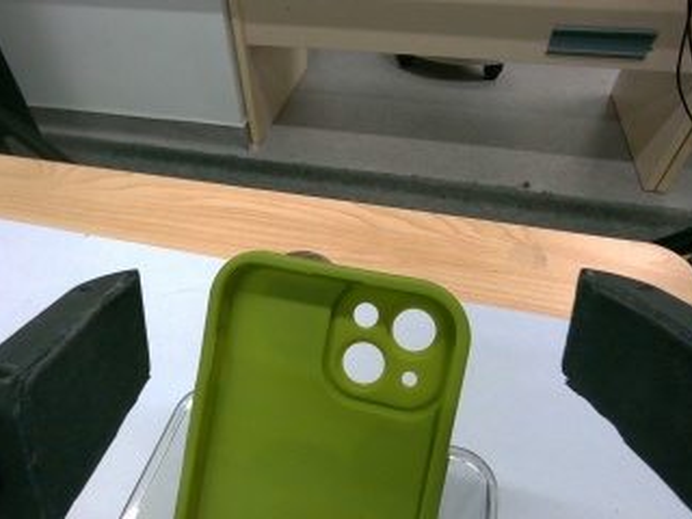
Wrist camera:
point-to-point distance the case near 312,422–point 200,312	146 mm
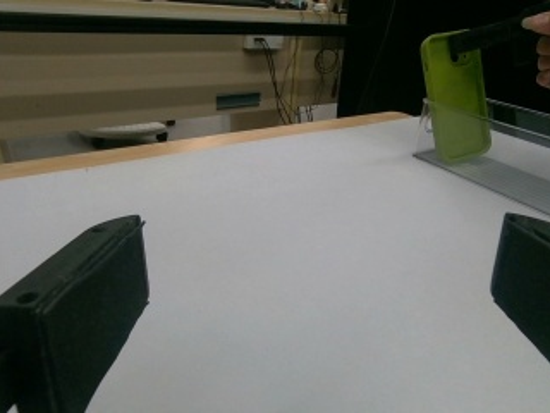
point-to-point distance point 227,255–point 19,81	1255 mm
